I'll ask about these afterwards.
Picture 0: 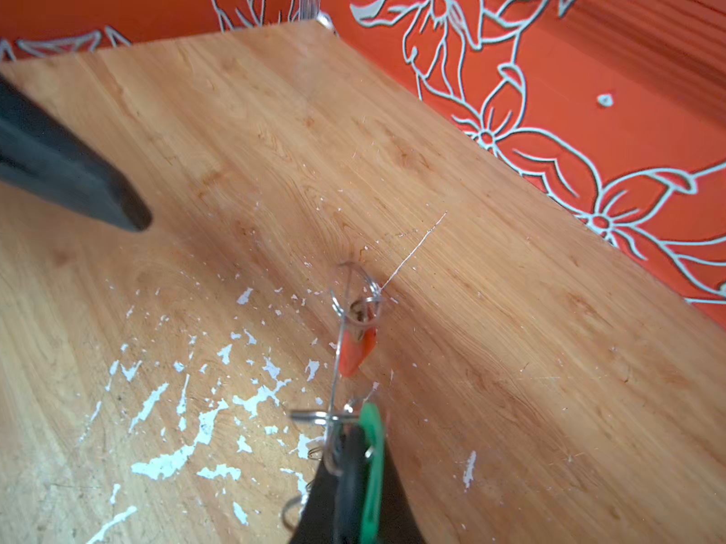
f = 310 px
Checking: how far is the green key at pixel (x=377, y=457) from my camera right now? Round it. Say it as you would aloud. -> eight centimetres
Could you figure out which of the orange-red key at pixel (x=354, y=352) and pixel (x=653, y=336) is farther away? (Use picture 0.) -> pixel (x=653, y=336)
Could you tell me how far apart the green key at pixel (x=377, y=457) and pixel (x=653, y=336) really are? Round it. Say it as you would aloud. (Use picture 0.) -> fifty centimetres
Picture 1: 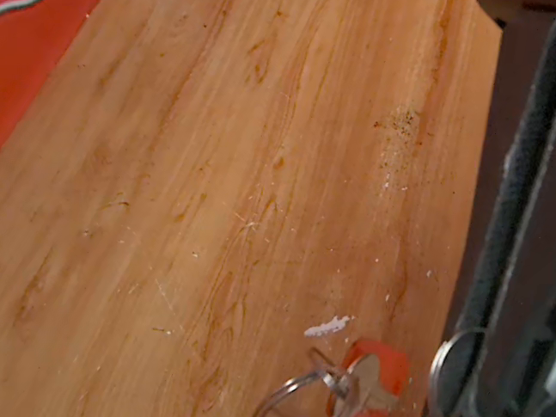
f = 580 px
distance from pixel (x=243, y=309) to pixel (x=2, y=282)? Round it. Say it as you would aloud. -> twenty-four centimetres
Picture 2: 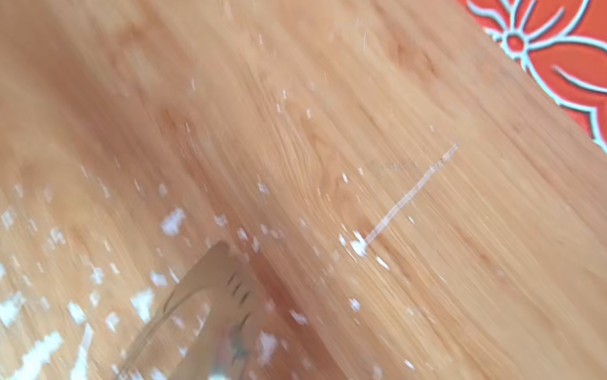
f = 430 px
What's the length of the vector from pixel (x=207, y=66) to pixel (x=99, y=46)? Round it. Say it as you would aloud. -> nine centimetres
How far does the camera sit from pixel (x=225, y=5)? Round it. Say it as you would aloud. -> forty-one centimetres
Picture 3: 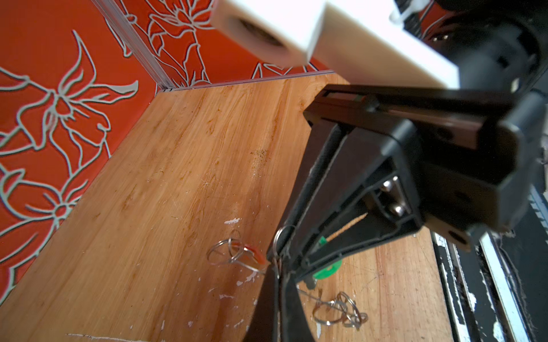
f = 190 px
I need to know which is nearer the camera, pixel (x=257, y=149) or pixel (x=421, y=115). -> pixel (x=421, y=115)
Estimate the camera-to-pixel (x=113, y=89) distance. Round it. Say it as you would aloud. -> fifty-six centimetres
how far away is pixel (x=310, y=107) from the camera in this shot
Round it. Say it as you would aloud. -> thirteen centimetres
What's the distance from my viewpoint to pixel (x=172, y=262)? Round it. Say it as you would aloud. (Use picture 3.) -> thirty-two centimetres
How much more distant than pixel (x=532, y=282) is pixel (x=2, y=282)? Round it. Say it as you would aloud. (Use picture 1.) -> forty-six centimetres
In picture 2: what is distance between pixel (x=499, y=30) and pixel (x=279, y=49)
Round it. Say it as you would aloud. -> thirty-four centimetres
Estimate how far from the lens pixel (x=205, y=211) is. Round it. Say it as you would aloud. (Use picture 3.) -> thirty-six centimetres
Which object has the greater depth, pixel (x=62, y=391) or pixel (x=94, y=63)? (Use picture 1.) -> pixel (x=94, y=63)
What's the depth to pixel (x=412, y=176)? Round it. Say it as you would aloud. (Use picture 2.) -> thirty-nine centimetres
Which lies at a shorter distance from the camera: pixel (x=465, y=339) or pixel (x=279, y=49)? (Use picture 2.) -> pixel (x=465, y=339)
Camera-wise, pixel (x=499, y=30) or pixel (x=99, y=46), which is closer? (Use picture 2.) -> pixel (x=99, y=46)
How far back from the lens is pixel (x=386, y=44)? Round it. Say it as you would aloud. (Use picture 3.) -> six centimetres
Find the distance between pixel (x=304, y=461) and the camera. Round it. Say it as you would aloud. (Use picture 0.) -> twenty-five centimetres
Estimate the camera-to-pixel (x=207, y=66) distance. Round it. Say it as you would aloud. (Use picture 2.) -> thirty-six centimetres
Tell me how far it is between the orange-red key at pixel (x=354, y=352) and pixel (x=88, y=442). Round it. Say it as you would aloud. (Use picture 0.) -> twenty-one centimetres
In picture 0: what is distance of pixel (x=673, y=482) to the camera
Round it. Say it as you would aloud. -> thirty-one centimetres
